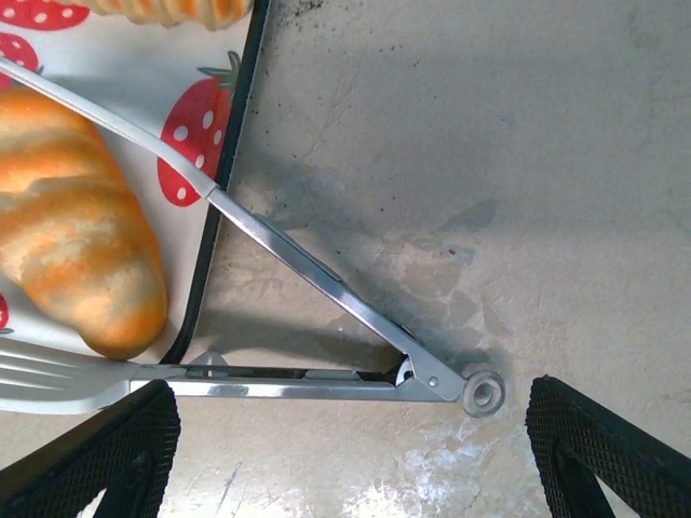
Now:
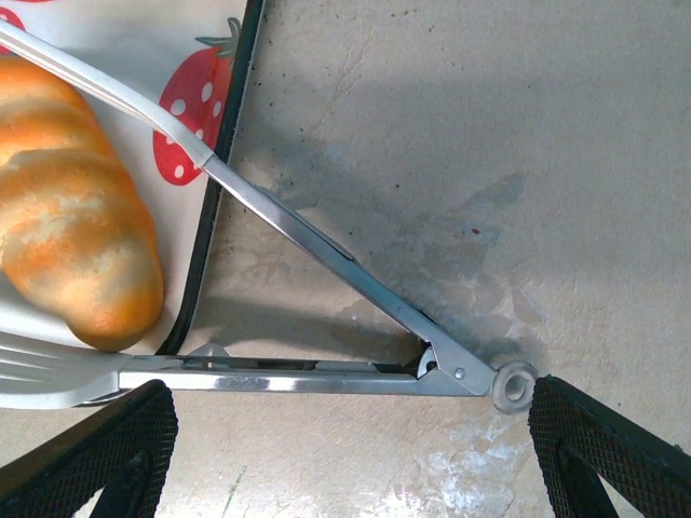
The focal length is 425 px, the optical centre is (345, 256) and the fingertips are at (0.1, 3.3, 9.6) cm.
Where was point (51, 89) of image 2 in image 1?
[65, 118]
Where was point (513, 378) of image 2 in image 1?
[481, 385]
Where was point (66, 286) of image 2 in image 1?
[81, 302]
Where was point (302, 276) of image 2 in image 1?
[293, 291]
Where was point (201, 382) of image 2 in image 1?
[202, 389]
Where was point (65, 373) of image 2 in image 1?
[80, 381]
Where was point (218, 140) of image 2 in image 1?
[218, 168]
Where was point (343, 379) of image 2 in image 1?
[330, 386]
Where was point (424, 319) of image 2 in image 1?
[403, 334]
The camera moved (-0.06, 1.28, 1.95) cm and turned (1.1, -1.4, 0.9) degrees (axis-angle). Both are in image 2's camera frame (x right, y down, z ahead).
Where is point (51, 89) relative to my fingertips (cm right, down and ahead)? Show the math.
Match in image 1: (65, 118)
Lens distortion: small
Corrected for the turn = (65, 118) rotated by (-1.1, 1.4, -0.9) degrees = (79, 133)
Disparity in y = 133 - 89 = 44 px
Pixels from centre = 133 - 256 = -123 px
Depth = (focal length × move down - pixels from centre × move ahead) / disparity = (425 × 1.28 - (-123) × 1.95) / 44 = (544 - (-239.85)) / 44 = 783.85 / 44 = 17.8 cm
Right of the camera ≈ -12.5 cm
Down from the camera ≈ -7.1 cm
Offset = (right, down, depth) - fingertips = (-12.5, -7.1, 17.8) - (0.1, 3.3, 9.6) = (-12.6, -10.4, 8.2) cm
Between the fingers? no
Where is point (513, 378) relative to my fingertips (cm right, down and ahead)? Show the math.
Match in image 1: (481, 385)
Lens distortion: small
Corrected for the turn = (481, 385) rotated by (-1.1, 1.4, -0.9) degrees = (496, 393)
Disparity in x = 496 - 513 = -17 px
Pixels from centre = 496 - 345 = 151 px
Depth = (focal length × move right - pixels from centre × move ahead) / disparity = (425 × (-0.06) - 151 × 1.95) / (-17) = (-25.5 - 294.45) / (-17) = -319.95 / (-17) = 18.8 cm
Right of the camera = (x - centre x) × depth / focal length = (513 - 345) × 18.8 / 425 = 7.4 cm
Down from the camera = (y - centre y) × depth / focal length = (378 - 256) × 18.8 / 425 = 5.4 cm
Offset = (right, down, depth) - fingertips = (7.4, 5.4, 18.8) - (0.1, 3.3, 9.6) = (7.3, 2.1, 9.2) cm
Between the fingers? no
